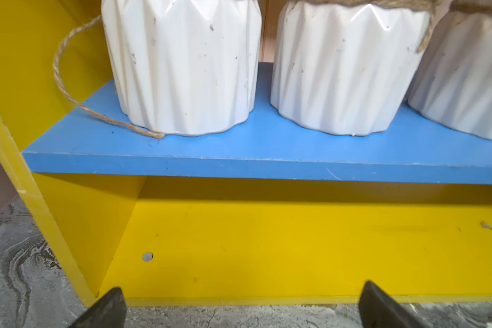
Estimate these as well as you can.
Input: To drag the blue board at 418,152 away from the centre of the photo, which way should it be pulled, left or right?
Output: Right.
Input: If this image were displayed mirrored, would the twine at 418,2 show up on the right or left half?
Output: Left.
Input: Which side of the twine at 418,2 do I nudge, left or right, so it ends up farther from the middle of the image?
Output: Left.
